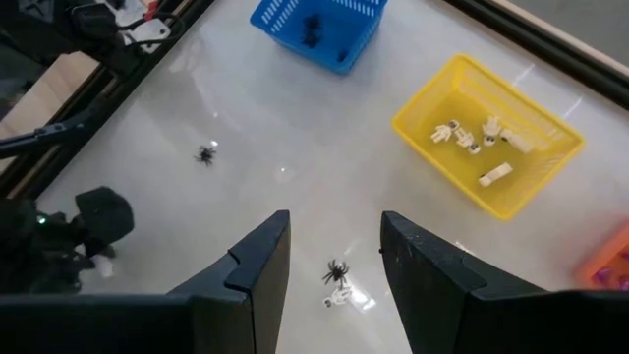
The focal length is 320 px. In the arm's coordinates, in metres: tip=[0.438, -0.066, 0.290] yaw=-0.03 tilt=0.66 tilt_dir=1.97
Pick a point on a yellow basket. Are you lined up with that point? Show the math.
Yellow basket: pixel (466, 94)
Where the gripper would land if it went straight down: (396, 245)
Offset right in the picture ≈ 0.093 m
Offset up in the picture ≈ 0.176 m
Picture right, in the arm's axes = (cos(yaw), sin(yaw)) = (cos(-0.03), sin(-0.03)) = (1.000, -0.030)
Picture up, in the arm's axes = (-sin(yaw), cos(yaw)) = (0.030, 1.000)
Move = offset right · picture right + offset up · picture up = 0.093 · (1.000, -0.030) + 0.176 · (0.030, 1.000) = (0.098, 0.173) m
Target = tip + move = (0.438, -0.066) + (0.098, 0.173) = (0.536, 0.107) m
Length of the move = √(0.098² + 0.173²) = 0.199 m
Lined up (within 0.02 m)? 0.199 ≥ 0.02, so no
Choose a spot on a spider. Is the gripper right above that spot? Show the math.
Spider: pixel (339, 269)
Where the gripper would land if it went straight down: (396, 245)
Offset right in the picture ≈ -0.067 m
Offset up in the picture ≈ -0.028 m
Picture right, in the arm's axes = (cos(yaw), sin(yaw)) = (cos(-0.03), sin(-0.03)) = (1.000, -0.030)
Picture up, in the arm's axes = (-sin(yaw), cos(yaw)) = (0.030, 1.000)
Move = offset right · picture right + offset up · picture up = -0.067 · (1.000, -0.030) + (-0.028) · (0.030, 1.000) = (-0.068, -0.026) m
Target = tip + move = (0.438, -0.066) + (-0.068, -0.026) = (0.370, -0.092) m
Length of the move = √((-0.068)² + (-0.026)²) = 0.073 m
Lined up (within 0.02 m)? 0.073 ≥ 0.02, so no
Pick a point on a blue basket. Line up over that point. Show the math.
Blue basket: pixel (324, 28)
Where the gripper would land if it went straight down: (396, 245)
Offset right in the picture ≈ -0.080 m
Offset up in the picture ≈ 0.302 m
Picture right, in the arm's axes = (cos(yaw), sin(yaw)) = (cos(-0.03), sin(-0.03)) = (1.000, -0.030)
Picture up, in the arm's axes = (-sin(yaw), cos(yaw)) = (0.030, 1.000)
Move = offset right · picture right + offset up · picture up = -0.080 · (1.000, -0.030) + 0.302 · (0.030, 1.000) = (-0.071, 0.304) m
Target = tip + move = (0.438, -0.066) + (-0.071, 0.304) = (0.367, 0.238) m
Length of the move = √((-0.071)² + 0.304²) = 0.312 m
Already lined up (within 0.02 m)? 0.312 ≥ 0.02, so no
